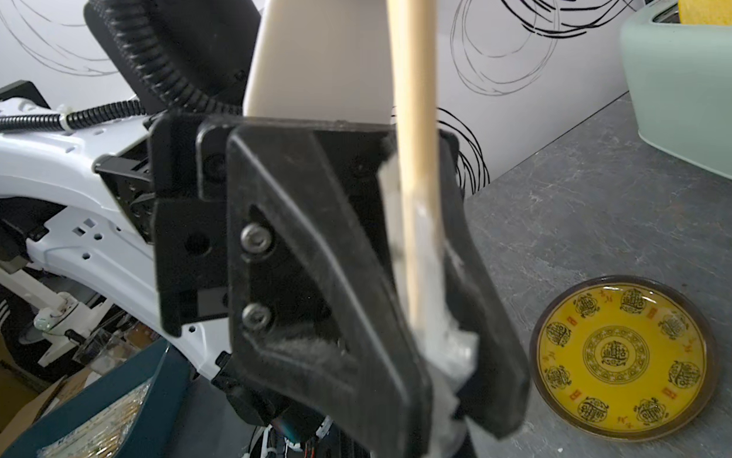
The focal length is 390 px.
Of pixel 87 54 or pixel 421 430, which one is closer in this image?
pixel 421 430

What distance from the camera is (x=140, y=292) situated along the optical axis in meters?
0.392

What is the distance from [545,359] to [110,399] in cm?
76.6

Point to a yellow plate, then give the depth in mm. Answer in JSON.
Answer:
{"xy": [621, 360], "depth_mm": 326}

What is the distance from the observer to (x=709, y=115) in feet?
1.123

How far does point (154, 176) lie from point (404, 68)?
0.292ft

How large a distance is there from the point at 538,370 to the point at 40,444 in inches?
34.69

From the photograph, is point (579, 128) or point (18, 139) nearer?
point (18, 139)

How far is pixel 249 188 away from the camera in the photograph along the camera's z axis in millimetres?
100

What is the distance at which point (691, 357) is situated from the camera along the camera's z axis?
0.957 feet

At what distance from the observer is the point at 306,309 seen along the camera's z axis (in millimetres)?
118

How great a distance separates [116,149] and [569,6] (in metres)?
0.692

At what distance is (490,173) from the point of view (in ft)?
2.359

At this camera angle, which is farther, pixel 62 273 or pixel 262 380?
pixel 62 273

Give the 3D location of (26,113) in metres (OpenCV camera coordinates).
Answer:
(-0.226, -0.075, 0.299)

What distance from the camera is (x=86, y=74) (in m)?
0.607

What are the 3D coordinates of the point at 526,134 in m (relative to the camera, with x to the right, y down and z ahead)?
(0.304, -0.166, 0.694)

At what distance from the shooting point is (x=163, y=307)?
0.131 meters

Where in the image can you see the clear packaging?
(445, 367)
